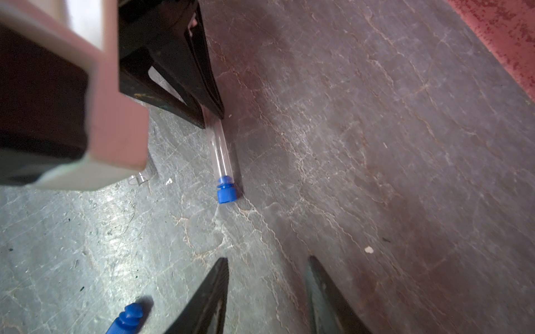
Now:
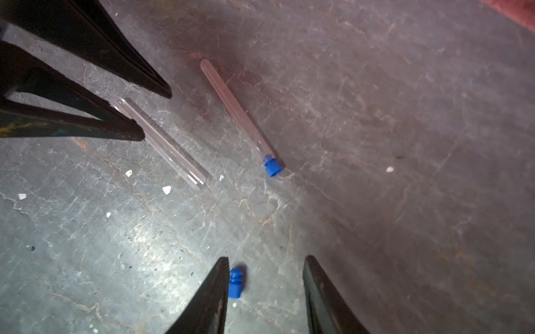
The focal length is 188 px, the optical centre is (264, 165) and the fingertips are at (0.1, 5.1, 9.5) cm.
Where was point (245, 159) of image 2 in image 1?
[206, 170]
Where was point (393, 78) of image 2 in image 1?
[409, 143]
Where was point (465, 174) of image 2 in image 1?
[455, 292]
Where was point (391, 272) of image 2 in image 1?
out of view
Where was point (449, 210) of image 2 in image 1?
[422, 329]
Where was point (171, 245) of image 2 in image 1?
[73, 241]
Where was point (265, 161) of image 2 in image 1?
[221, 182]
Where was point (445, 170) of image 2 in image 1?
[434, 276]
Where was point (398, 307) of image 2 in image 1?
out of view
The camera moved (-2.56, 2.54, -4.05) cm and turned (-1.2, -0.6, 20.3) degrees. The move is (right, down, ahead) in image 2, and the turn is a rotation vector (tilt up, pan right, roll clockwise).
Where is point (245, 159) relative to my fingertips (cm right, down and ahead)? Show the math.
In image 1: (206, 170)
Lens distortion: small
Without the rotation = (206, 170) rotated by (1.2, 0.6, -20.3) degrees = (213, 186)
Disparity in x = 213 - 245 = -32 px
Pixels from centre = 213 - 264 = -51 px
Depth = (focal length * move right - pixels from centre * move ahead) / disparity = (188 * (-2.56) - (-51) * (-4.05)) / (-32) = (-481.28 - 206.55) / (-32) = -687.83 / (-32) = 21.5 cm
Right of the camera = (x - centre x) * depth / focal length = (245 - 264) * 21.5 / 188 = -2.2 cm
Down from the camera = (y - centre y) * depth / focal length = (159 - 165) * 21.5 / 188 = -0.7 cm
From the fingertips = (right, down, depth) - fingertips = (-2.2, -0.7, 21.5) - (0.1, 5.1, 9.5) = (-2.3, -5.8, 12.0) cm
Would the fingertips close on that exact spot? no
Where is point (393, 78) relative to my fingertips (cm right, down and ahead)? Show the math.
In image 1: (409, 143)
Lens distortion: small, but non-square pixels can throw off triangulation
Estimated depth ≈ 23.7 cm
Right of the camera ≈ 16.3 cm
Down from the camera ≈ -10.3 cm
From the fingertips = (right, down, depth) - fingertips = (16.3, -10.3, 23.7) - (0.1, 5.1, 9.5) = (16.2, -15.4, 14.2) cm
Would the fingertips close on that exact spot? no
